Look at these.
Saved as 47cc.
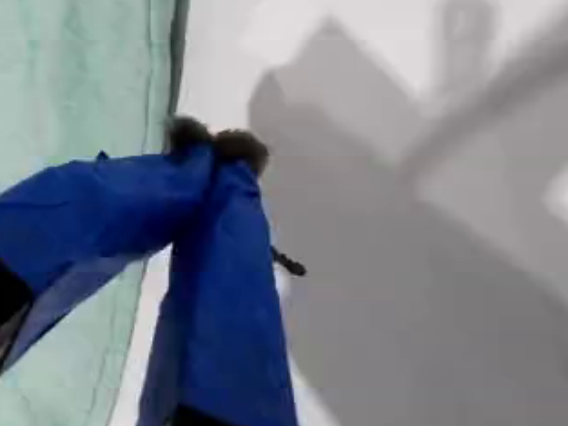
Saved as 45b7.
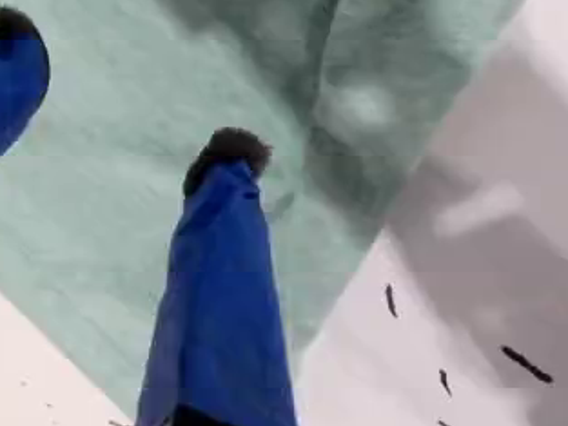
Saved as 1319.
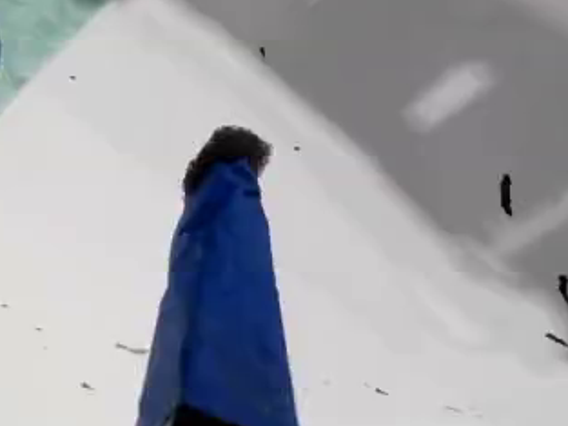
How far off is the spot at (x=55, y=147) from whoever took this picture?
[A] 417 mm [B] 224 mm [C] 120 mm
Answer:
B
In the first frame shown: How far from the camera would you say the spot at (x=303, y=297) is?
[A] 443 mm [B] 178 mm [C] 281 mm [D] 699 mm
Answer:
B
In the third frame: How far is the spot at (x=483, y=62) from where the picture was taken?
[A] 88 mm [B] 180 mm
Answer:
B
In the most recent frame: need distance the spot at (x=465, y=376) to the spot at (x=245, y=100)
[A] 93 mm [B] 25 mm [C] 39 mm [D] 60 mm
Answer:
A
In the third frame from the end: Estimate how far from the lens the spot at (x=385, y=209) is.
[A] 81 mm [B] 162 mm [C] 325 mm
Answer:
B
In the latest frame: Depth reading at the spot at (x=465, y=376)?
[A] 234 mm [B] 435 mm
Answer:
A
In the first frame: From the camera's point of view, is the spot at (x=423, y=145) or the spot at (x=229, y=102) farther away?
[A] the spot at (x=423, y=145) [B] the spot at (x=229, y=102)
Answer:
B
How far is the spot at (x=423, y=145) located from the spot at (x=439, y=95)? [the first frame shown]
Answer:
9 mm.
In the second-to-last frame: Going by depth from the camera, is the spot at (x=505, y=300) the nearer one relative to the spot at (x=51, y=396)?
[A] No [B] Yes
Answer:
B
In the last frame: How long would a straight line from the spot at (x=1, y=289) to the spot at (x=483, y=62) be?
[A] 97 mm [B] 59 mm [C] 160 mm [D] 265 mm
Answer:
C
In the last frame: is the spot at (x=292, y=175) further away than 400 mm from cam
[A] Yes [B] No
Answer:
B
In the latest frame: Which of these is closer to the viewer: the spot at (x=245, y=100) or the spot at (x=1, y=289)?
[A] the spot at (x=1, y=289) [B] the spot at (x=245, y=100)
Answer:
B
